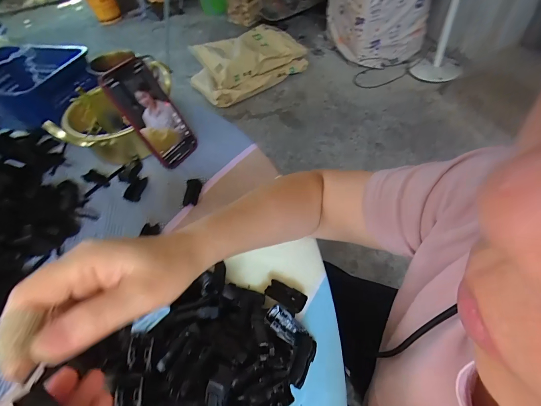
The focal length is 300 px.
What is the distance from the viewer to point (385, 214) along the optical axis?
0.942ft

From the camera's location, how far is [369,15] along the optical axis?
1.96 metres

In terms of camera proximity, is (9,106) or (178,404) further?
(9,106)

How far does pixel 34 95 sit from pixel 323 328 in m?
0.62

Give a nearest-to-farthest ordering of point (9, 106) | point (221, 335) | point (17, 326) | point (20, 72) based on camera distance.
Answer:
1. point (17, 326)
2. point (221, 335)
3. point (9, 106)
4. point (20, 72)

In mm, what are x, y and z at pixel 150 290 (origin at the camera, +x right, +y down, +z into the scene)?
(-70, 51, 174)

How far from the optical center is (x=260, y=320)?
293 millimetres

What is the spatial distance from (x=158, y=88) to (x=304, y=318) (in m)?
0.40

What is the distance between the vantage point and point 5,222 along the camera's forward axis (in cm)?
37.2

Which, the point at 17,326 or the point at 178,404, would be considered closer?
the point at 17,326

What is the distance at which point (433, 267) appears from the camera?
0.825 ft

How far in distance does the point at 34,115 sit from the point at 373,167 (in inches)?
56.92

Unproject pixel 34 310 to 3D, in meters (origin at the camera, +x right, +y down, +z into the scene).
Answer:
(-0.122, 0.056, 0.154)

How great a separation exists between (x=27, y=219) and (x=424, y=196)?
47.5cm

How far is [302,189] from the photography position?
12.95 inches

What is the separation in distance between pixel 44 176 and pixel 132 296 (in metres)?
0.47

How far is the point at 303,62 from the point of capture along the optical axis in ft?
7.49

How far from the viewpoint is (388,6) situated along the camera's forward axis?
1.93m

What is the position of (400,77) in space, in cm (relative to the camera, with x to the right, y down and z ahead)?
(90.3, -86.9, 205.4)

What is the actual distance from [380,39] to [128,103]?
2173mm

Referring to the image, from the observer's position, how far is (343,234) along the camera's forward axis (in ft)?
1.14

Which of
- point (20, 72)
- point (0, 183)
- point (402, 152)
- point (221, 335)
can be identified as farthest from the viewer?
point (402, 152)
